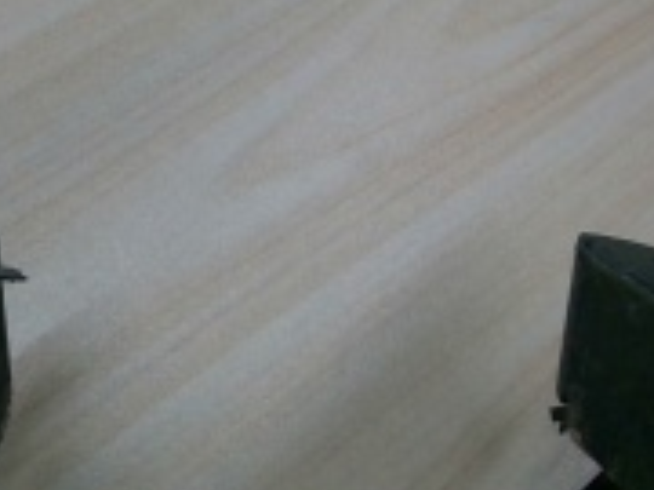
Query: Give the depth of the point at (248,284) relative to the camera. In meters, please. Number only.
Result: 0.119
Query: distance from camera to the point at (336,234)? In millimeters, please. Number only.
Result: 125
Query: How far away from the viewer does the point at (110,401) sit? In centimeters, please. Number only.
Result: 10.8
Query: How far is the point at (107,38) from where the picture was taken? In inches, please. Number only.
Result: 5.2
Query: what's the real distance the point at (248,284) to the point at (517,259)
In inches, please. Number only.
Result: 1.7
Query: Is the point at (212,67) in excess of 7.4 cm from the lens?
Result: yes
